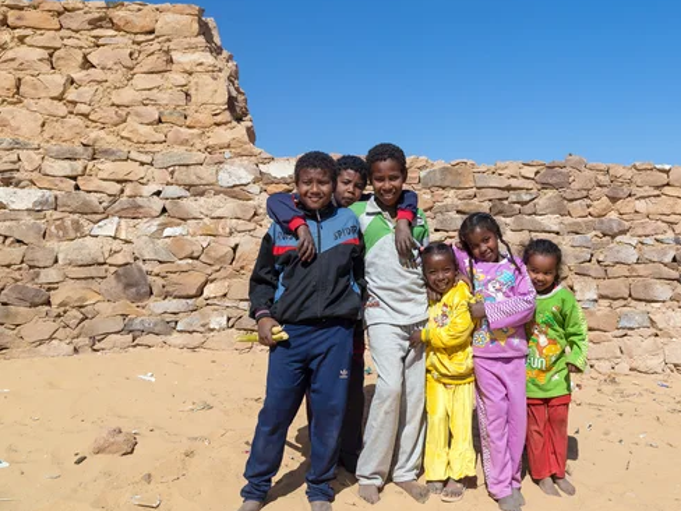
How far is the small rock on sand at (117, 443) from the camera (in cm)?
330.7
